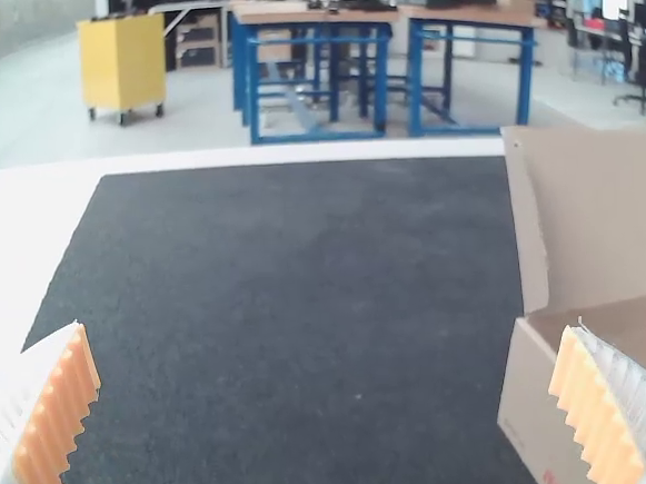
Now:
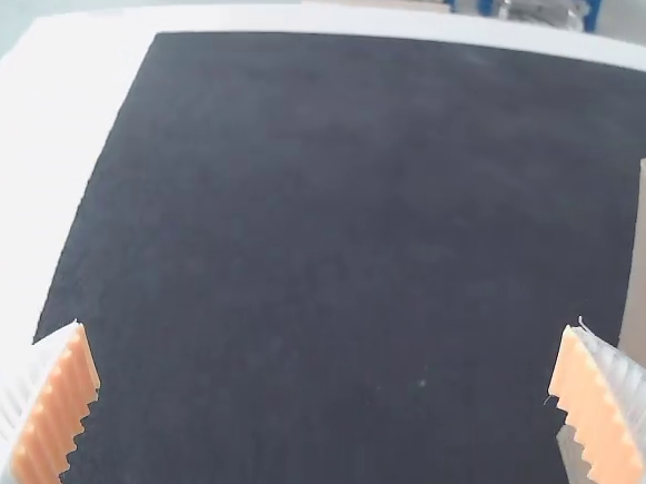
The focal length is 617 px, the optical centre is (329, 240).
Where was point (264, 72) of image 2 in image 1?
[200, 195]
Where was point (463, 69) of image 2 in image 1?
[381, 176]
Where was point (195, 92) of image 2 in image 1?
[140, 213]
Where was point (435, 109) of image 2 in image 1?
[356, 205]
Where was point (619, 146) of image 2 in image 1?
hidden
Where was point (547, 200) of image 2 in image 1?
[467, 253]
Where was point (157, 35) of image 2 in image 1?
[103, 177]
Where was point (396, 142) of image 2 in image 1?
[322, 231]
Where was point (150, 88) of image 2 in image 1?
[101, 212]
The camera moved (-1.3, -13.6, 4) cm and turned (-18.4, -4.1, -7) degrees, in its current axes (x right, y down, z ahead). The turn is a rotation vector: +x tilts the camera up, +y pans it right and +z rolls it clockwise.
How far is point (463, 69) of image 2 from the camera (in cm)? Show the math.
Match in image 1: (381, 176)
Lens distortion: too large to triangulate
Depth ≈ 82.7 cm
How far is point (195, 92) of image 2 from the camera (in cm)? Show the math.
Match in image 1: (140, 213)
Lens distortion: too large to triangulate
Depth ≈ 72.0 cm
